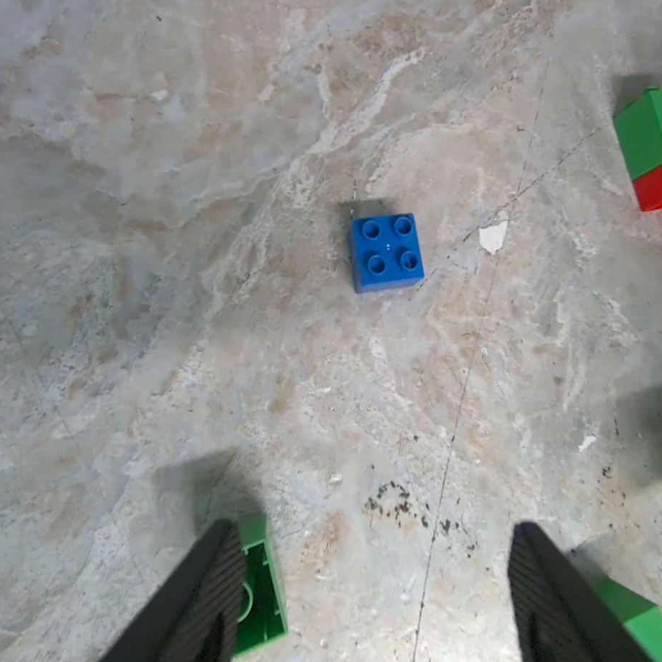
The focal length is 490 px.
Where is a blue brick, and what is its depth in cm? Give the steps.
Pixel: (386, 250)
Edges: (351, 257), (419, 247)
Size in pixels = √((419 - 351)² + (257 - 247)²) = 69 px
Real size ≈ 3.4 cm
Depth = focal length · real size / size in pixels = 490 · 3.4 / 69 = 24.1 cm
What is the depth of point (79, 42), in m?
0.25
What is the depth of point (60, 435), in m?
0.21
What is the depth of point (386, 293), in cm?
25.3
